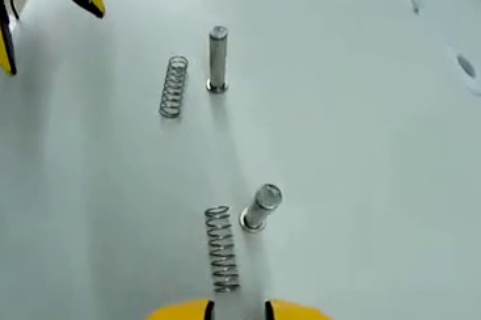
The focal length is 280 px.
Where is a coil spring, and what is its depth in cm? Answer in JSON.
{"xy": [219, 228], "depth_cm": 17.0}
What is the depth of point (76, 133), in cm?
18.4
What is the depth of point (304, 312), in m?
0.09
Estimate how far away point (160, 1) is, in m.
0.25
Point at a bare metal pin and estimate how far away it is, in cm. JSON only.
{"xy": [216, 84], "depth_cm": 20.0}
